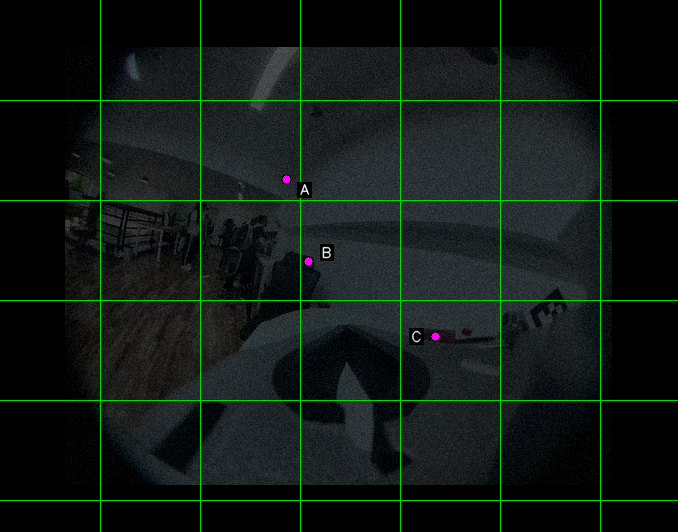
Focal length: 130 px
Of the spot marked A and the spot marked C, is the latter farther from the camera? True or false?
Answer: false
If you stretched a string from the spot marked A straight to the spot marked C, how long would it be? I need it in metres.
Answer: 3.49 meters
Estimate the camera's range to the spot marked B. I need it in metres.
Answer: 1.41 meters
